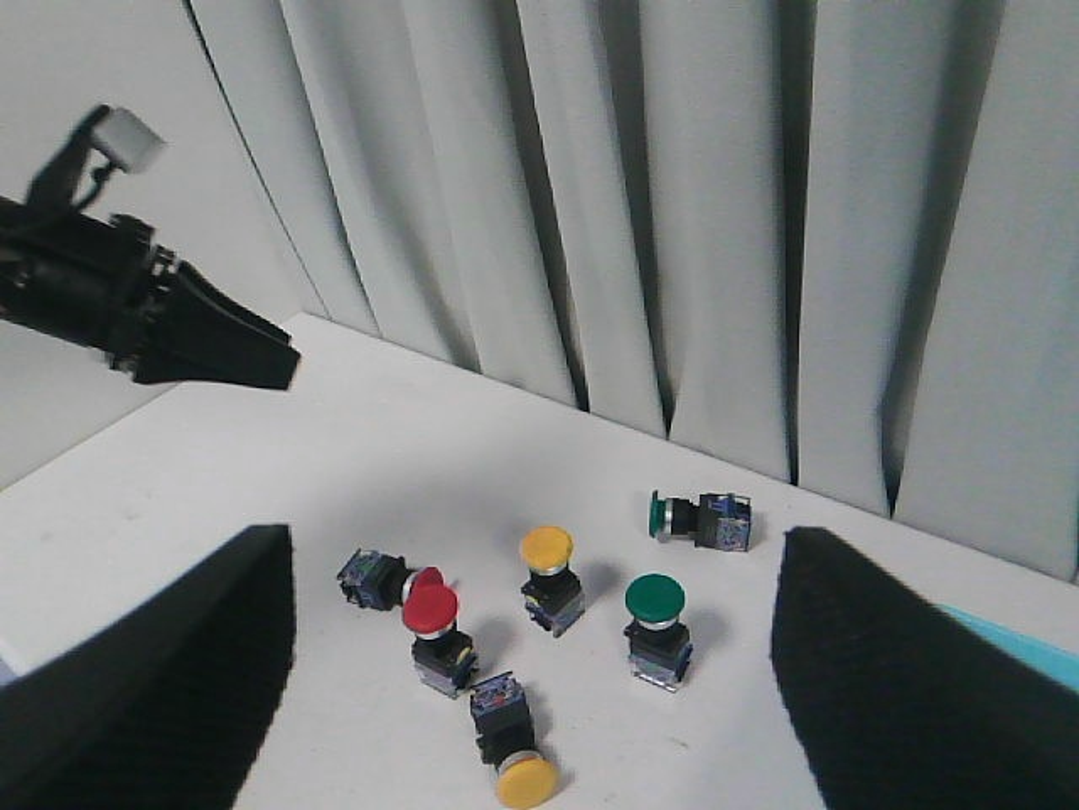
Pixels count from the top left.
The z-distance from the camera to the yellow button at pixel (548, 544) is 578mm.
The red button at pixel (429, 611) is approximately 37mm in width.
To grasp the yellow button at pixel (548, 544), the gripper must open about 35mm.
